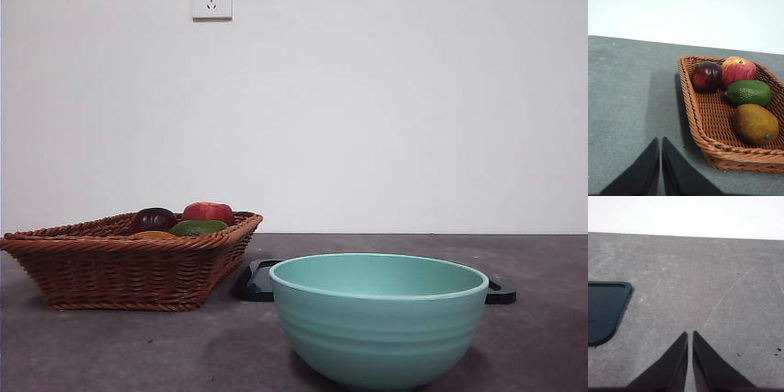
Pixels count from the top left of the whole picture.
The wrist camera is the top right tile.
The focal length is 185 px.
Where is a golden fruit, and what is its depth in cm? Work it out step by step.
Pixel: (755, 123)
Edge pixels: (755, 104), (755, 143)
Span in the image = 143 − 104 = 39 px
Actual span ≈ 5.8 cm
Depth = focal length × actual span ÷ span in the image = 185 × 5.8 ÷ 39 = 27.5 cm
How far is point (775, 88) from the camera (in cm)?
35.2
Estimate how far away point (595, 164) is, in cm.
23.5
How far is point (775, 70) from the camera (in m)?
0.578
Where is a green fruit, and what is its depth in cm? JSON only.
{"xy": [747, 92], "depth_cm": 32.7}
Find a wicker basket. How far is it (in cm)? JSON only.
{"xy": [707, 123], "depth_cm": 31.1}
